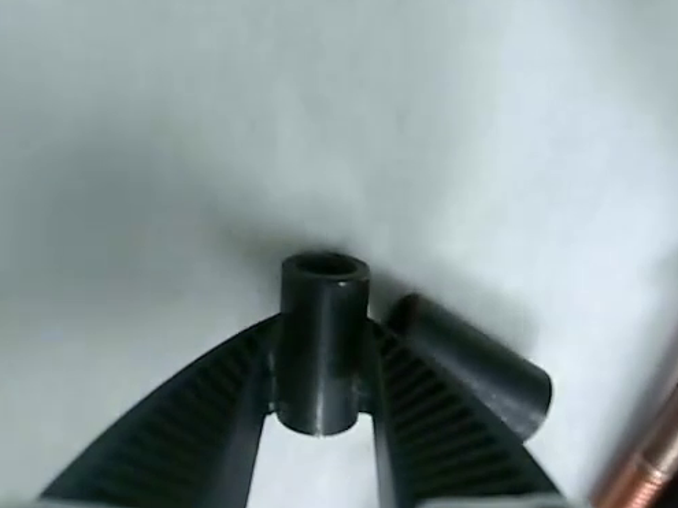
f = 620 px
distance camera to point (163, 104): 12cm.
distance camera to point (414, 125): 12cm.
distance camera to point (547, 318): 14cm.
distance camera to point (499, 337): 14cm.
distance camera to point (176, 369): 14cm.
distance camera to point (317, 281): 11cm.
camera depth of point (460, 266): 13cm.
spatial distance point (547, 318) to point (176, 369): 8cm.
